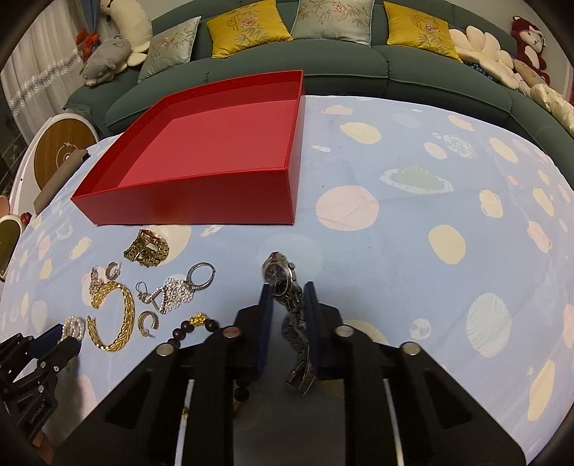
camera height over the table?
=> 125 mm
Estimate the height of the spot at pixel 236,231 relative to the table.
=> 0 mm
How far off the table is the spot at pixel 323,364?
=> 44 mm
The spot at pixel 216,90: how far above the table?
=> 36 mm
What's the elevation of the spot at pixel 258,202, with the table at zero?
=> 26 mm
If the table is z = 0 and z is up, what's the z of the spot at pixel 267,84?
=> 33 mm
